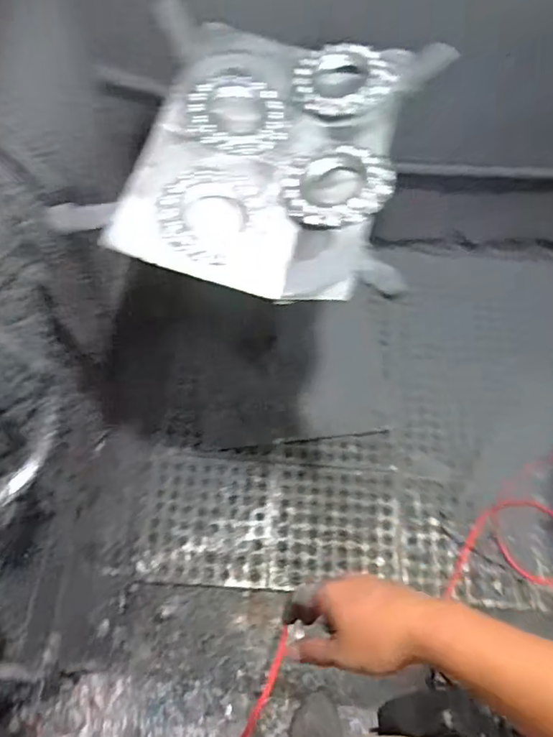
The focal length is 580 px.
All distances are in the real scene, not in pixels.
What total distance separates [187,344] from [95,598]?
0.639m

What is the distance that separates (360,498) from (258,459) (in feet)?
0.882

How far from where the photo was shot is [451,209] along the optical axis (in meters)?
1.537

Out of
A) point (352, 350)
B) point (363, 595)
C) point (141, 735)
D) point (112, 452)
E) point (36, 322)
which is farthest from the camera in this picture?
point (352, 350)

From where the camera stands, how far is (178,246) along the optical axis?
33.21 inches

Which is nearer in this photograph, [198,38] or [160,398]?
[198,38]

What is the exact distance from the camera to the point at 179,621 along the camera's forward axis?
50.95 inches

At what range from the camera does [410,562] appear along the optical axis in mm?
1335

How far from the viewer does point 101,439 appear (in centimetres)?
141.9

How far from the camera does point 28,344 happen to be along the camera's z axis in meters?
0.965

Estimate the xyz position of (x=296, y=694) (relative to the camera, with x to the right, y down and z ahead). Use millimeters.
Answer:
(42, 686, 1214)

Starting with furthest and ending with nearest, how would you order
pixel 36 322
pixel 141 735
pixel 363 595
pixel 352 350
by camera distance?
pixel 352 350, pixel 141 735, pixel 36 322, pixel 363 595

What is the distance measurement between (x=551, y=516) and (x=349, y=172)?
0.969 meters

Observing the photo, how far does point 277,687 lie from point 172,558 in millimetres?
361

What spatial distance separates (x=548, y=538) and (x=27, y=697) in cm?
120.0

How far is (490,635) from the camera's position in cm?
43.0

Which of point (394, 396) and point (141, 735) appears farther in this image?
point (394, 396)

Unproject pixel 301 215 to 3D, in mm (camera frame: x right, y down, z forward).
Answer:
(38, -232, 874)

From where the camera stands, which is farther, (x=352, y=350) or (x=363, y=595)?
(x=352, y=350)

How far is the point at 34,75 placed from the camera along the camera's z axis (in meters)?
1.023

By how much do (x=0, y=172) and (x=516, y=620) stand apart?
136.3 centimetres

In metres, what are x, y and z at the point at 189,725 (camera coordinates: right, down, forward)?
(-0.182, 0.751, 1.210)

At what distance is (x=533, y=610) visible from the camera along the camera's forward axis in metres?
1.291
